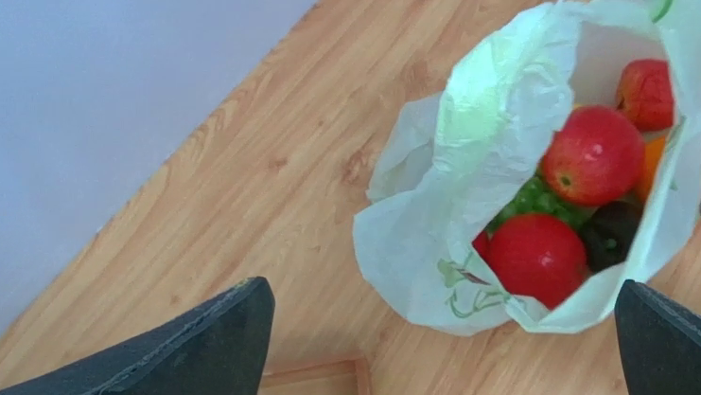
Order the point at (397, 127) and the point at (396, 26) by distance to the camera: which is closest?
The point at (397, 127)
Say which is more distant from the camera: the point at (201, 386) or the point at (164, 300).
The point at (164, 300)
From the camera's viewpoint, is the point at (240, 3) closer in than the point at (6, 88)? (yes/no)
No
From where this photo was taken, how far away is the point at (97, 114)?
51.0 cm
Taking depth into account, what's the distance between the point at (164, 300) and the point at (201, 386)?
45.0 cm
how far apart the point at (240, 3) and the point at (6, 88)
21.4 cm
